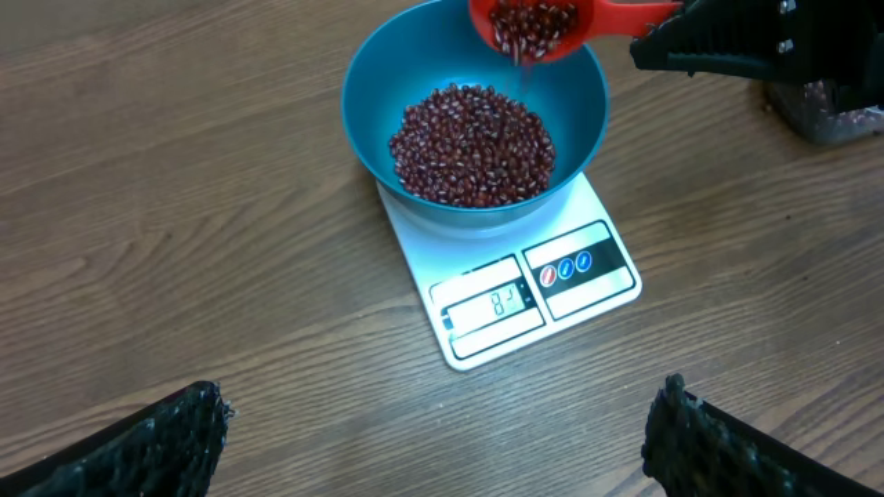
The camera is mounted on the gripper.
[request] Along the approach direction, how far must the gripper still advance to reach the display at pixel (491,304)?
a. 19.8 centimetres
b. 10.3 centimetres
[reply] a
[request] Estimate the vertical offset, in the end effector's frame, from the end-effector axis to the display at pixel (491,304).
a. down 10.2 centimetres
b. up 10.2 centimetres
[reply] a
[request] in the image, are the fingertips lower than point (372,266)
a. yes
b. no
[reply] a
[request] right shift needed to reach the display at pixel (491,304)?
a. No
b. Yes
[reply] b
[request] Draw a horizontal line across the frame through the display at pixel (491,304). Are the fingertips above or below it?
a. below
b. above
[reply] a
